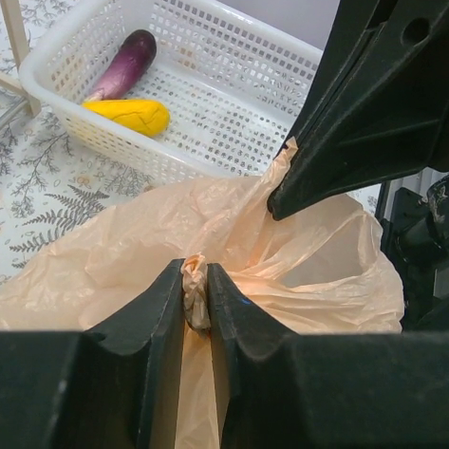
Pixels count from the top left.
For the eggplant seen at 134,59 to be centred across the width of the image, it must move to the right.
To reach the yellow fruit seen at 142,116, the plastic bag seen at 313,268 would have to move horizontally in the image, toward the left.
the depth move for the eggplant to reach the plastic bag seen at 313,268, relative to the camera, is closer
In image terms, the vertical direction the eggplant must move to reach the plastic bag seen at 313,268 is down.
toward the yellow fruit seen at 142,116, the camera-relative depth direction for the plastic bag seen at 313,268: farther
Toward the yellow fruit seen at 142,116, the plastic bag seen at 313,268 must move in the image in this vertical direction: up.
